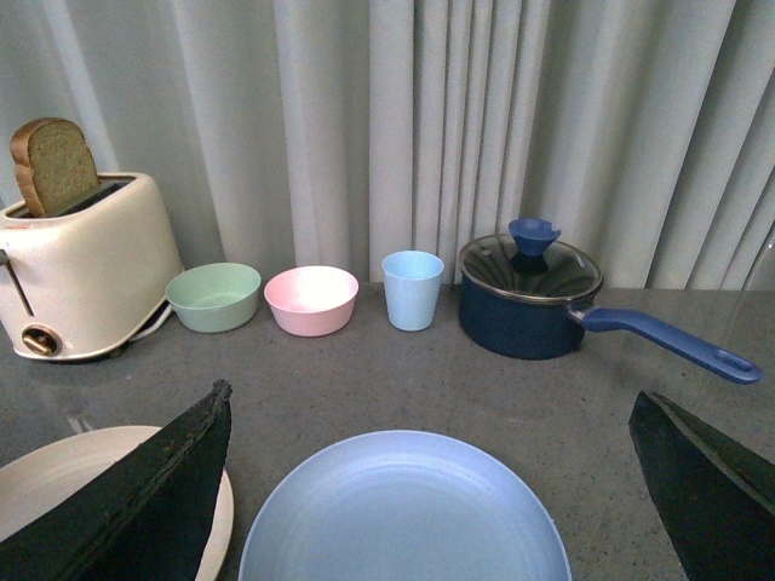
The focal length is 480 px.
To be in line with the cream-beige plate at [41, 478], the fingertips should slide 12 in to the left.
Only counting the approach direction, the cream-beige plate is forward of the fingertip plane by 7 in.
In the tool frame, the up-or-down offset from the tool line to the cream-beige plate is 10 in down.
